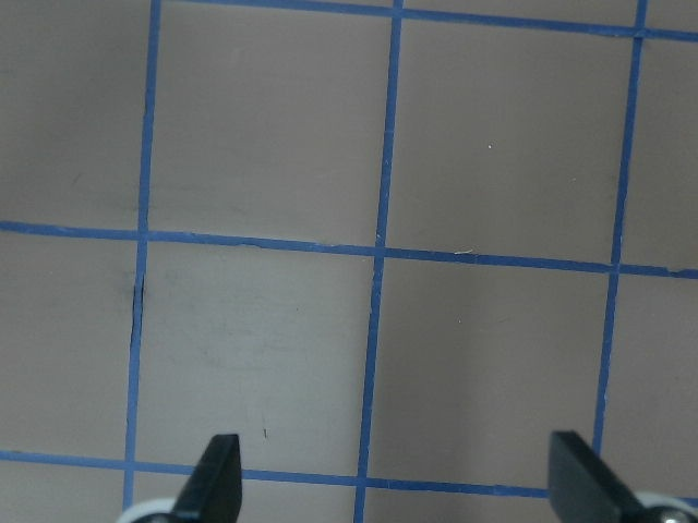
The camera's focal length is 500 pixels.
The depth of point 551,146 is 50.8 cm.
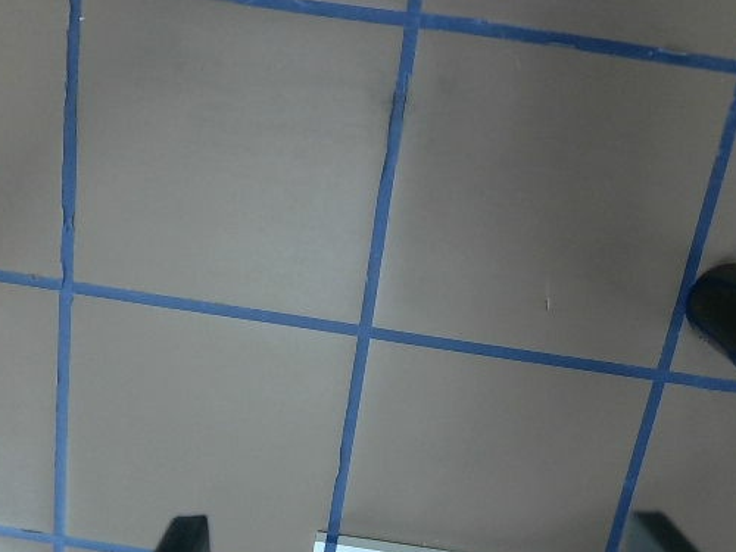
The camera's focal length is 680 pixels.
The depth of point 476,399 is 55.7 cm.
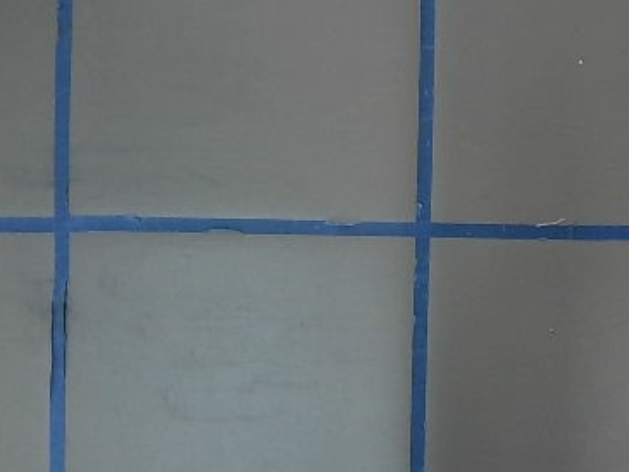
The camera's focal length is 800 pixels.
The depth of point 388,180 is 52.8 cm.
